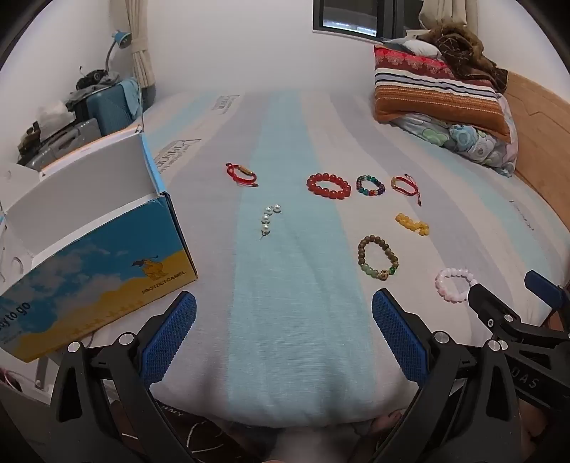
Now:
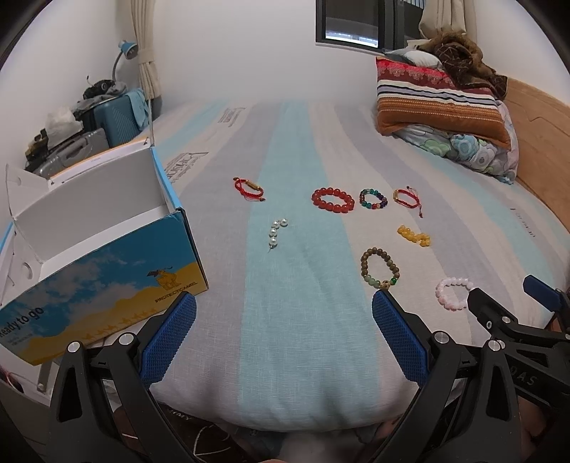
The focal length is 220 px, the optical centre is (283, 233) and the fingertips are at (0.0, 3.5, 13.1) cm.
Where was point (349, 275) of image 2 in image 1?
[343, 264]
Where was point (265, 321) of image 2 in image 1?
[255, 313]
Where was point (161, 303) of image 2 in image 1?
[148, 294]
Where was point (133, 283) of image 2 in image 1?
[118, 274]
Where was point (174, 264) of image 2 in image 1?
[159, 252]
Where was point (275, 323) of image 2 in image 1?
[265, 315]
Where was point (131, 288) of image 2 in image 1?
[116, 280]
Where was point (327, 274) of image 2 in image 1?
[319, 263]
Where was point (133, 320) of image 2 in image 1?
[120, 312]
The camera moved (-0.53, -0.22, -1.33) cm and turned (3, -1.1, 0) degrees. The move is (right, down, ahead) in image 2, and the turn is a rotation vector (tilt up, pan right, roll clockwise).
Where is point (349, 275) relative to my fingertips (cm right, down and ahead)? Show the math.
Same point in image 1: (343, 264)
Lens distortion: small
Without the rotation = (343, 264) rotated by (-3, 1.1, 0) degrees = (348, 276)
Parallax in x = 348 − 349 = -1 px, too small to triangulate
Depth ≈ 26.8 cm
Right of the camera ≈ 8.5 cm
Down from the camera ≈ 5.3 cm
From the fingertips = (right, down, depth) − fingertips = (8.5, 5.3, 26.8) − (0.0, 3.5, 13.1) = (8.5, 1.8, 13.7) cm
Would the fingertips close on that exact spot? no
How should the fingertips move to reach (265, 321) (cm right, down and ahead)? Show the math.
Same point in image 1: (255, 313)
Lens distortion: small
Without the rotation = (255, 313) rotated by (-3, 1.1, 0) degrees = (259, 326)
Parallax in x = 259 − 265 = -6 px, too small to triangulate
Depth ≈ 22.1 cm
Right of the camera ≈ -1.8 cm
Down from the camera ≈ 9.4 cm
From the fingertips = (right, down, depth) − fingertips = (-1.8, 9.4, 22.1) − (0.0, 3.5, 13.1) = (-1.8, 5.9, 9.0) cm
Would the fingertips close on that exact spot? no
